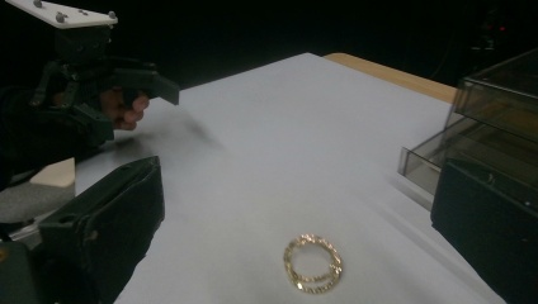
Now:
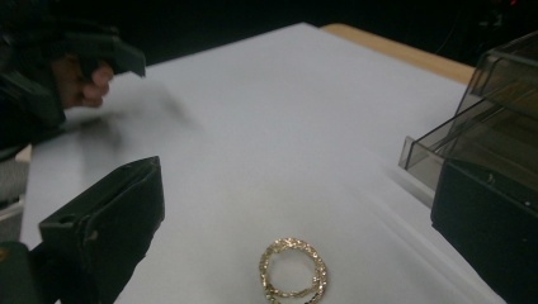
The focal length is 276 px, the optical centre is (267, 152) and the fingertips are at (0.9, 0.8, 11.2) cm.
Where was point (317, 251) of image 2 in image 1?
[332, 244]
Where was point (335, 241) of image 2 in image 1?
[347, 236]
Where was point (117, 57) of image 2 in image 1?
[155, 88]
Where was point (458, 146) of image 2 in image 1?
[449, 156]
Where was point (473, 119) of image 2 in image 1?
[460, 134]
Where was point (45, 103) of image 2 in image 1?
[104, 127]
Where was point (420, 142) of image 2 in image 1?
[415, 152]
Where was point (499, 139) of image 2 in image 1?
[485, 151]
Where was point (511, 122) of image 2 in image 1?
[494, 136]
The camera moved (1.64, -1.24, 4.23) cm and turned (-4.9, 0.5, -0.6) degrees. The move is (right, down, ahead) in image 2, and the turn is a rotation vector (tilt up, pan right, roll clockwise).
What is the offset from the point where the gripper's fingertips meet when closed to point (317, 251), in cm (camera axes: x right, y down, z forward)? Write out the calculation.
Same point in image 1: (332, 244)
Lens distortion: small
Without the rotation = (332, 244) rotated by (4.9, -0.5, 0.6) degrees = (327, 219)
Parallax in y = 219 - 251 = -32 px
Pixels from centre = 219 - 152 = 67 px
Depth = (focal length × move down - pixels from centre × move ahead) / parallax = (276 × (-1.24) - 67 × 4.23) / (-32) = (-342.24 - 283.41) / (-32) = -625.65 / (-32) = 19.6 cm
Right of the camera = (x - centre x) × depth / focal length = (317 - 267) × 19.6 / 276 = 3.6 cm
Down from the camera = (y - centre y) × depth / focal length = (251 - 152) × 19.6 / 276 = 7.0 cm
Offset = (right, down, depth) - fingertips = (3.6, 7.0, 19.6) - (0.9, 0.8, 11.2) = (2.7, 6.2, 8.4) cm
Between the fingers? no
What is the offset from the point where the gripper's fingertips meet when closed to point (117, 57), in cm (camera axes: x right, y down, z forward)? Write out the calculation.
Same point in image 1: (155, 88)
Lens distortion: small
Without the rotation = (155, 88) rotated by (4.9, -0.5, 0.6) degrees = (150, 61)
Parallax in x = 150 - 117 = 33 px
Pixels from centre = 150 - 267 = -117 px
Depth = (focal length × move right - pixels from centre × move ahead) / parallax = (276 × 1.64 - (-117) × 4.23) / 33 = (452.64 - (-494.91)) / 33 = 947.55 / 33 = 28.7 cm
Right of the camera ≈ -15.8 cm
Down from the camera ≈ -10.0 cm
Offset = (right, down, depth) - fingertips = (-15.8, -10.0, 28.7) - (0.9, 0.8, 11.2) = (-16.7, -10.8, 17.5) cm
Between the fingers? no
